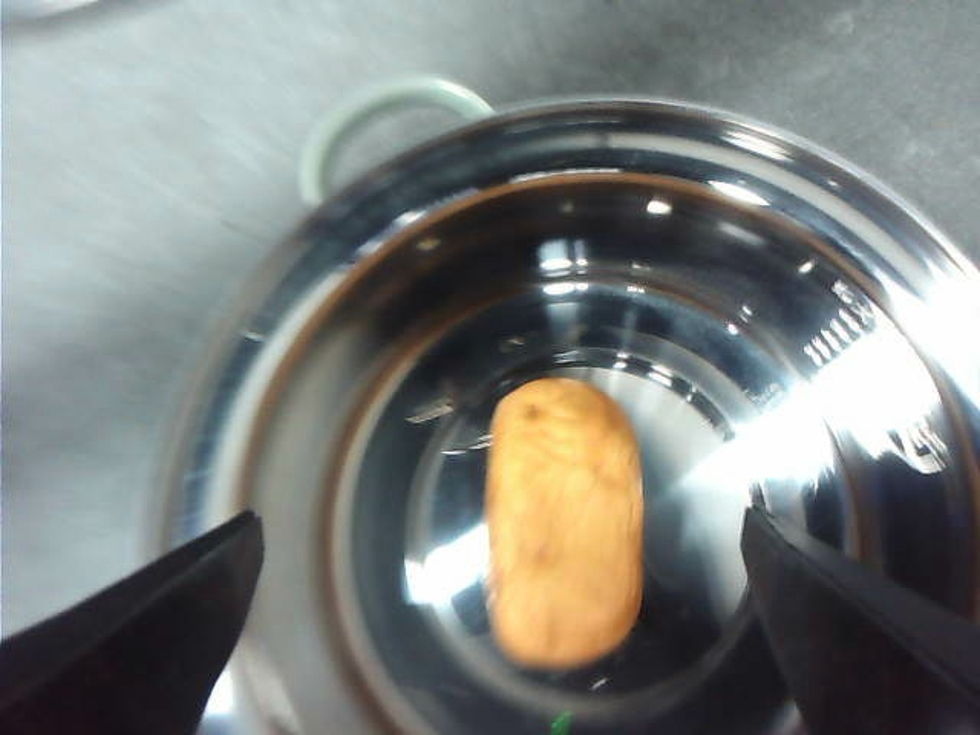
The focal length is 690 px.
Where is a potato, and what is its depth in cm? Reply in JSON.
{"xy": [562, 470], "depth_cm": 20.4}
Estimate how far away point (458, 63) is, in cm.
35.9
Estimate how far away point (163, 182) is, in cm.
35.8
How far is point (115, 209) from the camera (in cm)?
35.7
